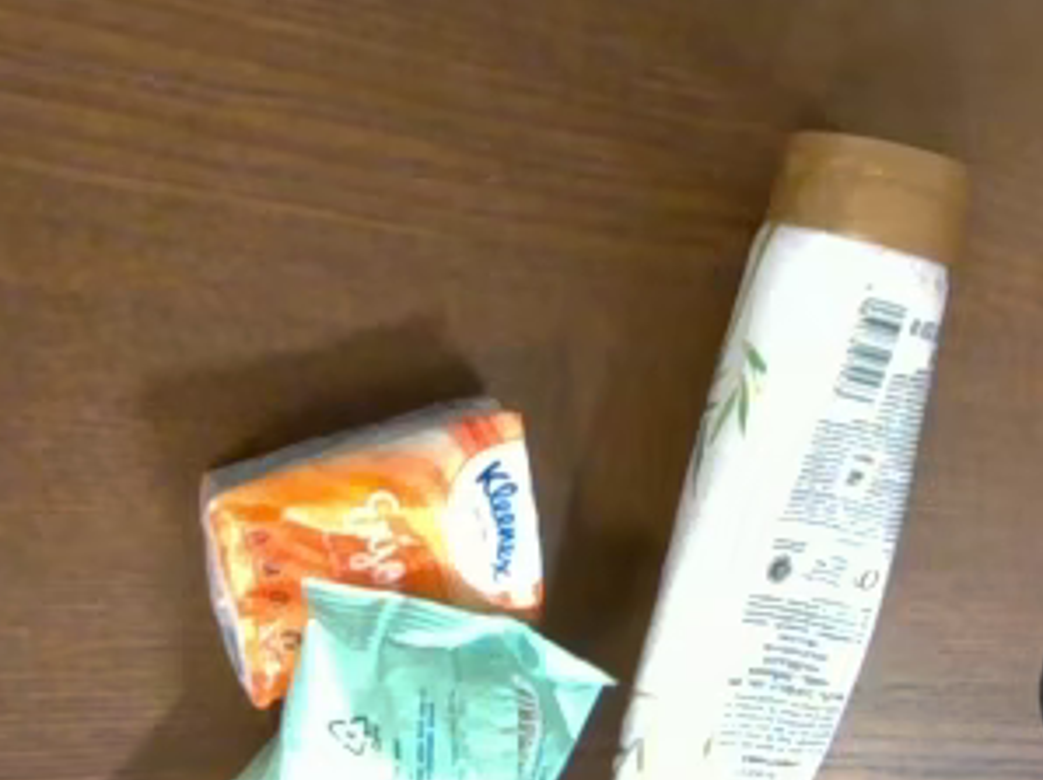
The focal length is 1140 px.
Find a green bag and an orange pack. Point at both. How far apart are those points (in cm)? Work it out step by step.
Green bag: at (400, 778), depth ≈ 24.7 cm
Orange pack: at (386, 508), depth ≈ 25.6 cm
Offset in the image plane ≈ 5.7 cm
Depth offset = 25.6 − 24.7 = 0.9 cm
Distance = √(offset in the image plane² + depth offset²) = √(5.7² + 0.9²) = 5.8 cm
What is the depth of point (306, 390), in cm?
27.7
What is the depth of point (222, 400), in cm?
27.1
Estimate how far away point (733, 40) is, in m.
0.315
